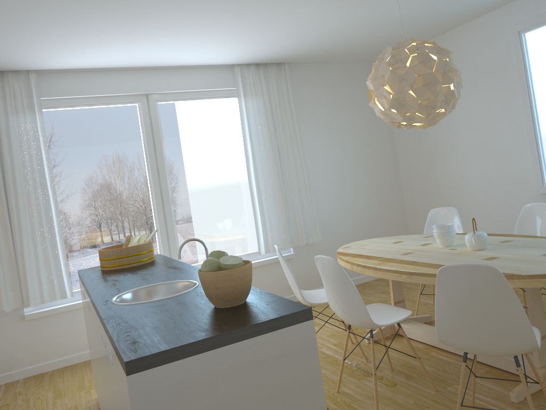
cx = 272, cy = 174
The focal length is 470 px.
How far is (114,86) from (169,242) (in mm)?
1653

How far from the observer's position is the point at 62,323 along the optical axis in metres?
4.31

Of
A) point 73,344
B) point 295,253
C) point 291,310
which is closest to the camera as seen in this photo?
point 291,310

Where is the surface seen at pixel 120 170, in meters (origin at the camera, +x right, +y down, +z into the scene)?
(-1.53, -0.05, 4.72)

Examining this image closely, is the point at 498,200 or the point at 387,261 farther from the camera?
the point at 498,200

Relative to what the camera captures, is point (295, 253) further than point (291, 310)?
Yes

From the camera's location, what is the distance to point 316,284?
17.9ft

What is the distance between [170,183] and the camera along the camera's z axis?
194 inches

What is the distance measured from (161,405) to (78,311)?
11.3 ft

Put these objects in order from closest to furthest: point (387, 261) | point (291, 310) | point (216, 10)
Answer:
1. point (291, 310)
2. point (387, 261)
3. point (216, 10)

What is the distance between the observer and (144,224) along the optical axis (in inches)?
188

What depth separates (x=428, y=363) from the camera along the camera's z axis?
10.5 ft

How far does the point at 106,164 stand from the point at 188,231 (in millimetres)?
1079

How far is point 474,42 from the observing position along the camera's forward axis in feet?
15.9

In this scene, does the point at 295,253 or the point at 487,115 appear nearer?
the point at 487,115

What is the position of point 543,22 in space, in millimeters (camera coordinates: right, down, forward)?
(2378, -1339, 4148)

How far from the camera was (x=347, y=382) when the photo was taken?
3105 millimetres

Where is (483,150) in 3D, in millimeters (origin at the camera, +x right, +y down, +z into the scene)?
(2195, -253, 4913)

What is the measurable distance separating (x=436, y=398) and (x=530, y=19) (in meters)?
3.36

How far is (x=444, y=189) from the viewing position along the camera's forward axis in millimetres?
5468

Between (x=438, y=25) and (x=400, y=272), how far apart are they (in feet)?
9.91

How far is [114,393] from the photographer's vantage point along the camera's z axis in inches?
69.3

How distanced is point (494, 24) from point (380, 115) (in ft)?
7.02
